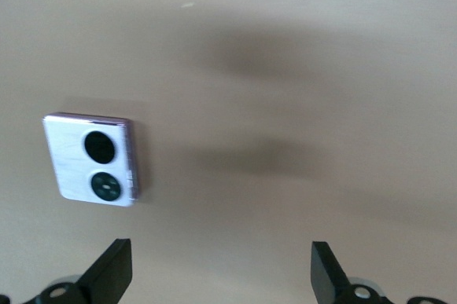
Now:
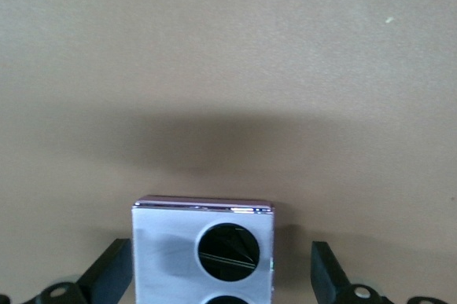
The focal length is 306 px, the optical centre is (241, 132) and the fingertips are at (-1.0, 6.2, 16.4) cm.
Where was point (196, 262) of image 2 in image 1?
[83, 152]
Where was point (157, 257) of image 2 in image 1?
[62, 147]
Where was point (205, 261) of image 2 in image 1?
[88, 152]
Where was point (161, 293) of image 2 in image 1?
[68, 168]
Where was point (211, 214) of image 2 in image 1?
[87, 125]
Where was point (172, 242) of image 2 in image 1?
[69, 140]
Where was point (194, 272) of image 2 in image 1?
[83, 158]
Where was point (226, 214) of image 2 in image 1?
[95, 125]
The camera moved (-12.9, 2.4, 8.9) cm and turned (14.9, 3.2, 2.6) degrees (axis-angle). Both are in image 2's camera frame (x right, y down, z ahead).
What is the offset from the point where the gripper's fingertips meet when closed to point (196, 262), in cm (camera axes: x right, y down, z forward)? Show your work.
Match in image 1: (83, 152)
Lens distortion: small
With the camera's turn undone = (83, 152) rotated by (-14.9, -3.2, -2.6) degrees = (54, 246)
Parallax in x = 54 − 196 = -142 px
Pixels from centre = 54 − 241 = -187 px
Depth = (focal length × move right − pixels from centre × move ahead) / parallax = (306 × (-12.9) − (-187) × 8.9) / (-142) = (-3947.4 − (-1664.3)) / (-142) = -2283.1 / (-142) = 16.1 cm
Right of the camera = (x − centre x) × depth / focal length = (196 − 241) × 16.1 / 306 = -2.4 cm
Down from the camera = (y − centre y) × depth / focal length = (262 − 132) × 16.1 / 306 = 6.8 cm
Offset = (right, down, depth) − fingertips = (-2.4, 6.8, 16.1) − (-1.0, 6.2, 16.4) = (-1.4, 0.6, -0.3) cm
If I closed now, would that point be between the fingertips? yes
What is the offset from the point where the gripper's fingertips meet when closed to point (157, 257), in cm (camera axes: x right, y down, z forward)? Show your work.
Match in image 1: (62, 147)
Lens distortion: small
With the camera's turn undone = (62, 147) rotated by (-14.9, -3.2, -2.6) degrees = (31, 241)
Parallax in x = 31 − 157 = -126 px
Pixels from centre = 31 − 241 = -210 px
Depth = (focal length × move right − pixels from centre × move ahead) / parallax = (306 × (-12.9) − (-210) × 8.9) / (-126) = (-3947.4 − (-1869)) / (-126) = -2078.4 / (-126) = 16.5 cm
Right of the camera = (x − centre x) × depth / focal length = (157 − 241) × 16.5 / 306 = -4.5 cm
Down from the camera = (y − centre y) × depth / focal length = (257 − 132) × 16.5 / 306 = 6.7 cm
Offset = (right, down, depth) − fingertips = (-4.5, 6.7, 16.5) − (-1.0, 6.2, 16.4) = (-3.5, 0.5, 0.1) cm
If I closed now, would that point be between the fingertips? maybe
